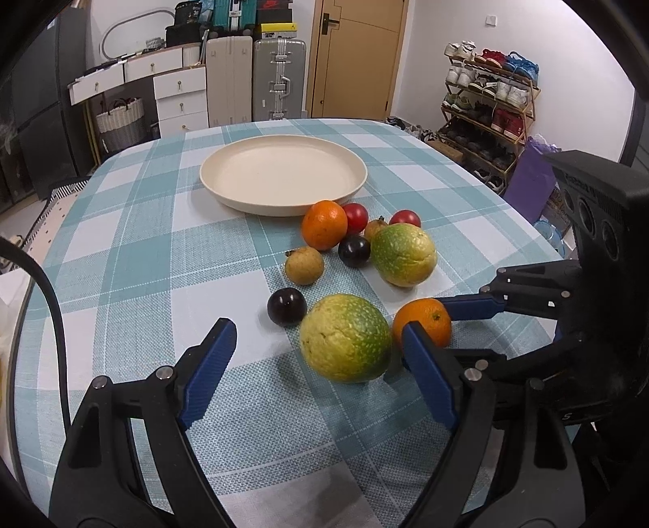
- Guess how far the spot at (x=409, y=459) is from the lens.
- 11.2 centimetres or so.
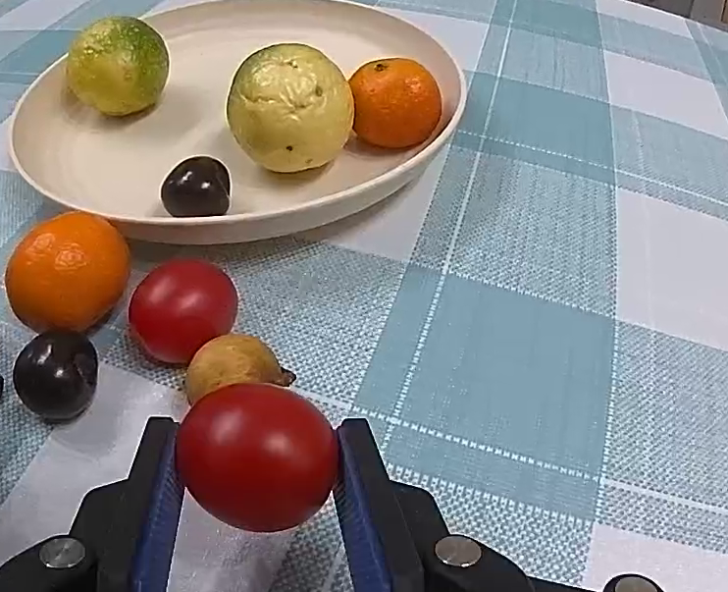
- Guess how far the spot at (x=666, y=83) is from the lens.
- 34.7 centimetres or so.
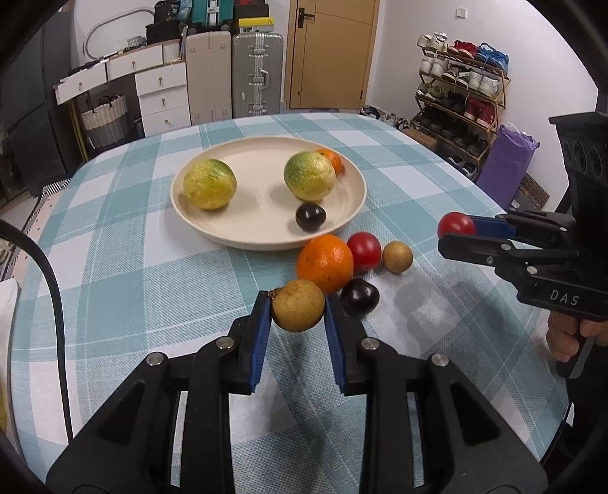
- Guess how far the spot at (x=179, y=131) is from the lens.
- 42.4 centimetres or so.
